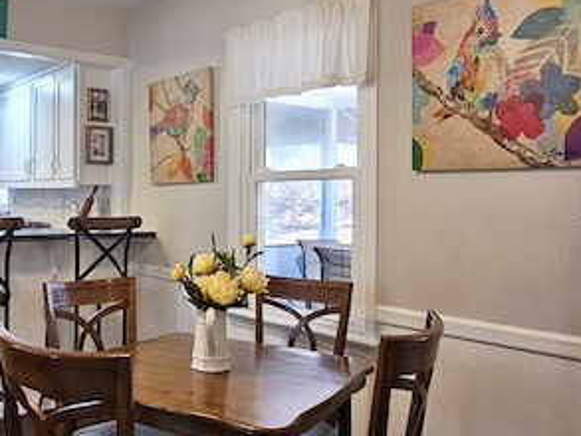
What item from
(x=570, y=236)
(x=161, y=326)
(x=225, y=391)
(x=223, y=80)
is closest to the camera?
(x=225, y=391)

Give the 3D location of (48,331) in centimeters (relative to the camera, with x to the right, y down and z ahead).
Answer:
(-86, 41, 206)

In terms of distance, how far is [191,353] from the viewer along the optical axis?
78.0 inches

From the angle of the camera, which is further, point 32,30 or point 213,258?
point 32,30

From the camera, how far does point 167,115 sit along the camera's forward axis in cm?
348

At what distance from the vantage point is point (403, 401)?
8.17 feet

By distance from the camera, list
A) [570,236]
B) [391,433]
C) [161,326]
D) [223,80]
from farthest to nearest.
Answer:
1. [161,326]
2. [223,80]
3. [391,433]
4. [570,236]

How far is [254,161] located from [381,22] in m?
0.90

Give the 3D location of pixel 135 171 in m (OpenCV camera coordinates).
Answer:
(-1.00, -0.30, 3.80)

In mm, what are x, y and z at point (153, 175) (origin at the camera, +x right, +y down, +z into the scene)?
(-841, -259, 3620)

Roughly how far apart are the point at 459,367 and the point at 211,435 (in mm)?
1218

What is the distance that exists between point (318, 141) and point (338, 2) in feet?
2.02

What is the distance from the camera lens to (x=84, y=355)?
3.60 ft

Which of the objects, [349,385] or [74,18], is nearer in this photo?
[349,385]

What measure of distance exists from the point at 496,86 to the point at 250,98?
1.16m

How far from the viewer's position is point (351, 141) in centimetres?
271

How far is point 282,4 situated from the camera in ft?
9.41

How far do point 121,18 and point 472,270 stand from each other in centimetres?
267

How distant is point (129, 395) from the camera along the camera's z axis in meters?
1.13

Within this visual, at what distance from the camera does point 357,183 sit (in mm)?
2629

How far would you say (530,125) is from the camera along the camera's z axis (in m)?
2.14

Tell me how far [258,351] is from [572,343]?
94 cm
